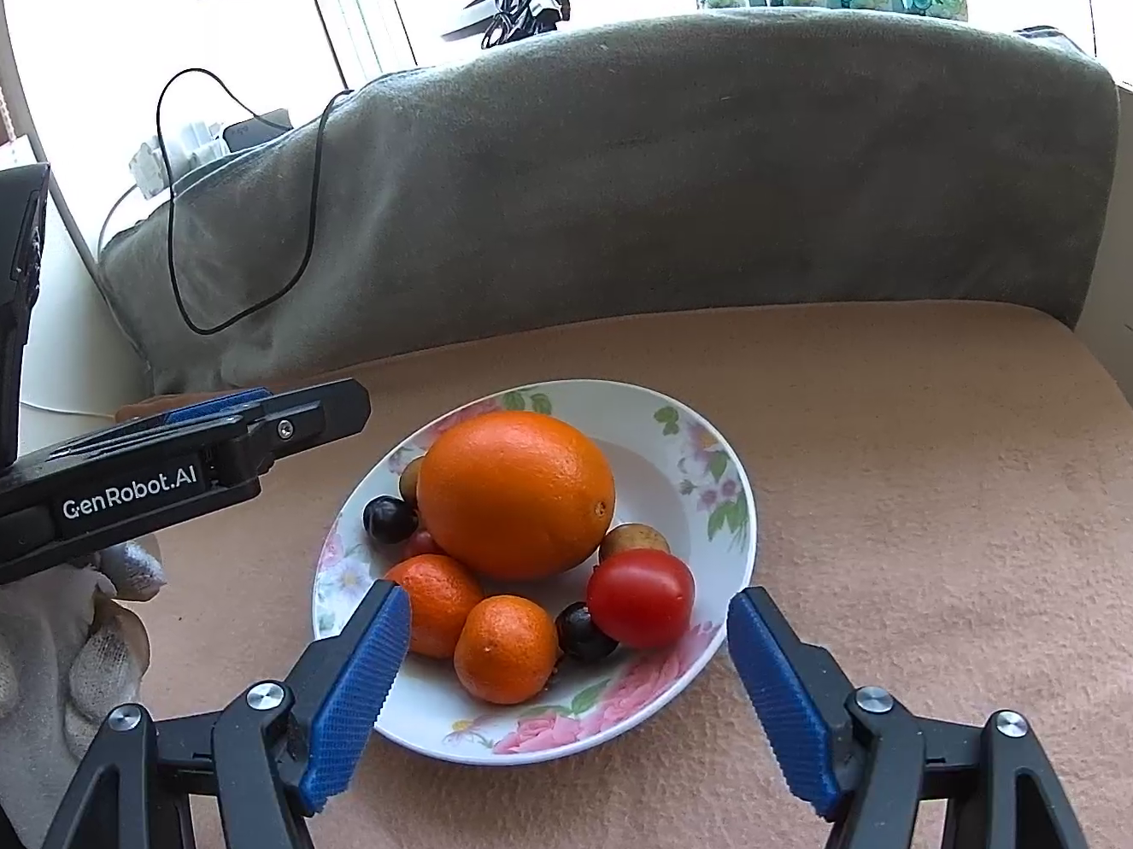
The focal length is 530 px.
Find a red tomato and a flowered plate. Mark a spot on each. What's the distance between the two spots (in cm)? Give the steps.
Red tomato: at (640, 600), depth: about 14.9 cm
Flowered plate: at (672, 480), depth: about 21.0 cm
Offset in the image plane: about 3.9 cm
Depth offset = 21.0 - 14.9 = 6.1 cm
Distance = sqrt(offset in the image plane^2 + depth offset^2) = sqrt(3.9^2 + 6.1^2) = 7.2 cm
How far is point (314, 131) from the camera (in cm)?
25.4
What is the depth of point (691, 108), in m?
0.212
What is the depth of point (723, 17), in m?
0.180
